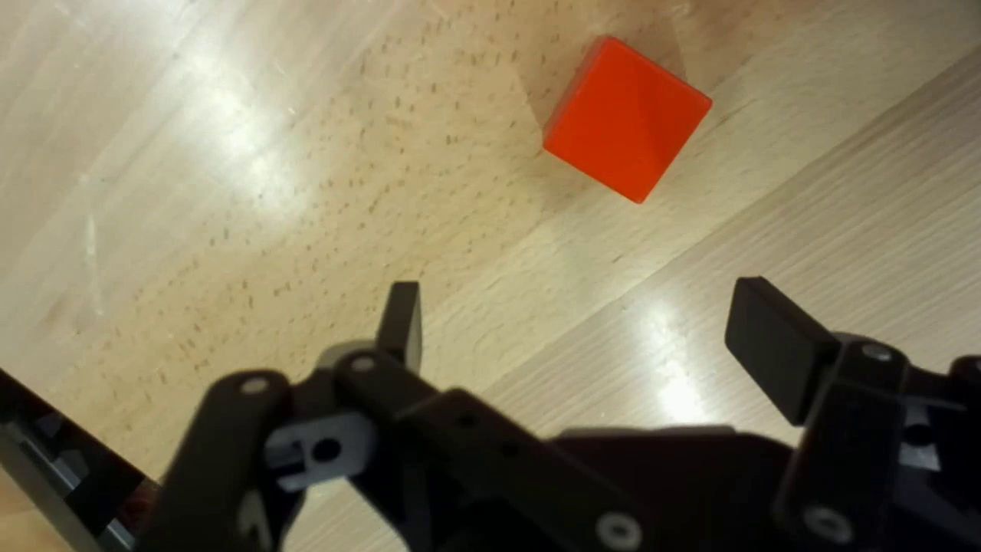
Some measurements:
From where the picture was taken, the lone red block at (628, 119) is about 7 inches away.
